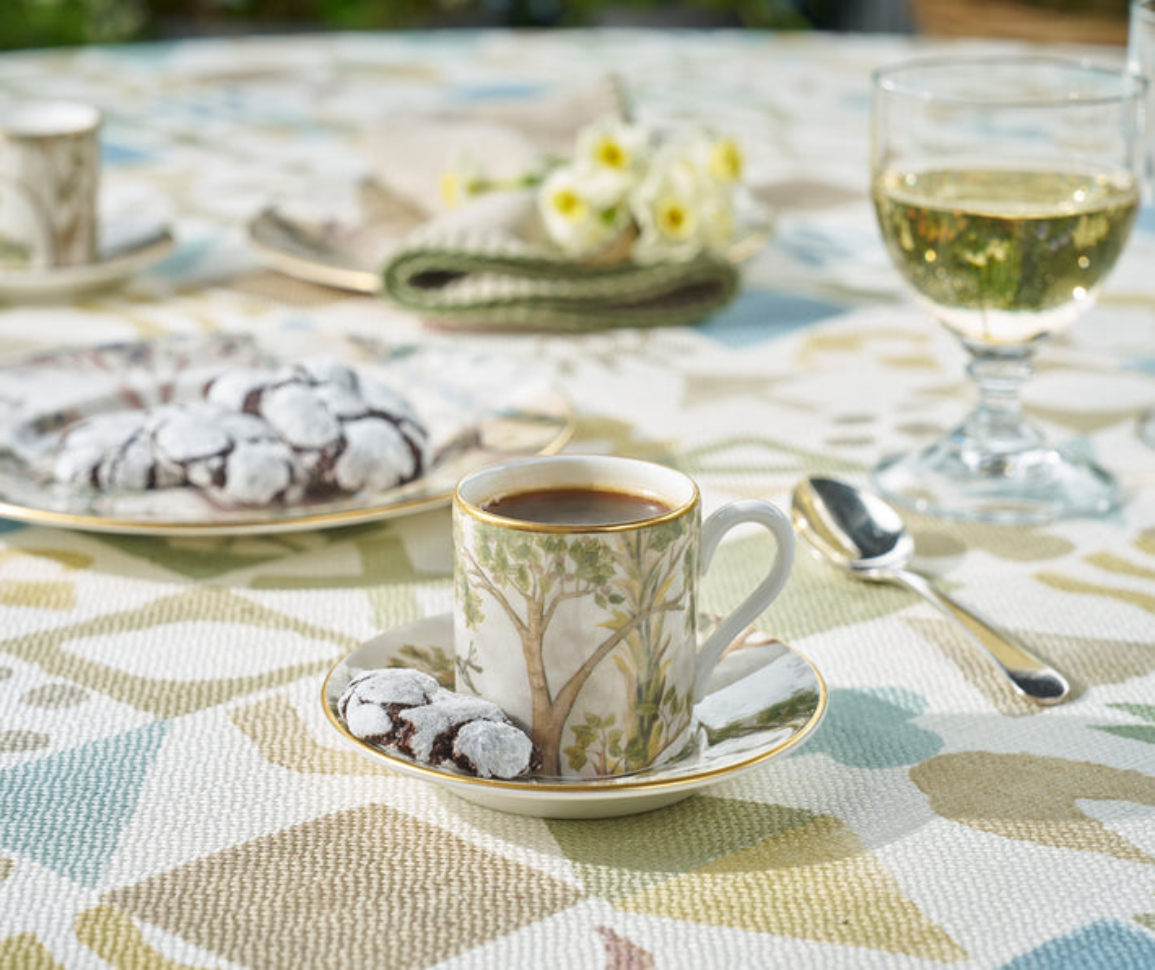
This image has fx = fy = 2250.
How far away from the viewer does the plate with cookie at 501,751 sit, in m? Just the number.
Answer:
0.506
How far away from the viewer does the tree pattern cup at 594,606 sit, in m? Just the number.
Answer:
0.512
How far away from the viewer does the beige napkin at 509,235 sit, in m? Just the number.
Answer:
0.871
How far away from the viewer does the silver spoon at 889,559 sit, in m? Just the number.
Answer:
0.634
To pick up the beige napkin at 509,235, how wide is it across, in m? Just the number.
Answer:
0.141
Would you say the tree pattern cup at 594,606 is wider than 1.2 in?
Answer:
Yes
